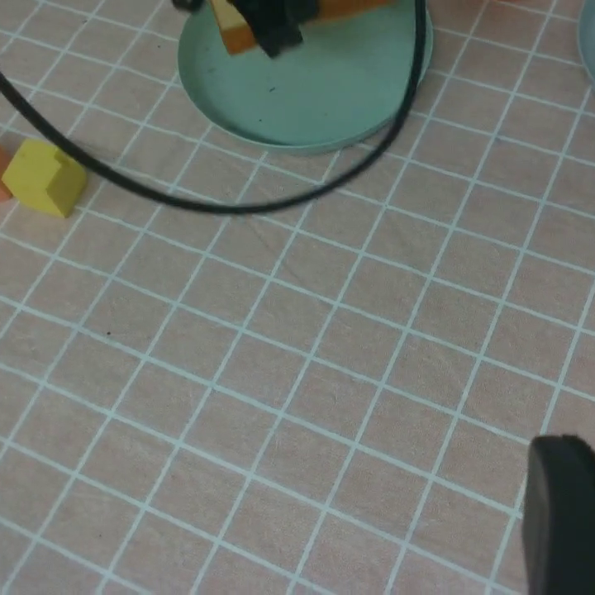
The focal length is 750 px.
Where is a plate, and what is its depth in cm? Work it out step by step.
Location: (304, 102)
Edges: (182, 83), (408, 74)
Apparent span = √((408 − 182)² + (83 − 74)²) = 226 px
Real span ≈ 16.6 cm
Depth = focal length × real span ÷ apparent span = 750 × 16.6 ÷ 226 = 55.1 cm
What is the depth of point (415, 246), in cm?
49.2
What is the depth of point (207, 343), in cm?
47.5
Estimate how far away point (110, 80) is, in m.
0.578
